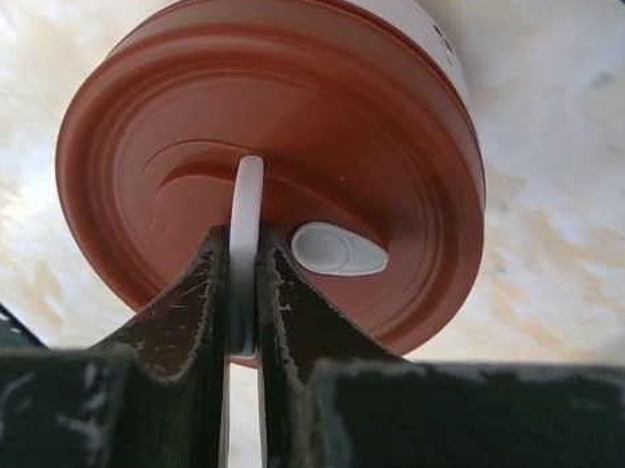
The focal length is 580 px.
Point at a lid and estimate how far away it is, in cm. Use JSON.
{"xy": [260, 73], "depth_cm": 12.5}
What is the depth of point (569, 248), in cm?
21.1
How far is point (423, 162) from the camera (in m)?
0.131
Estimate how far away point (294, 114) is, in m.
0.130
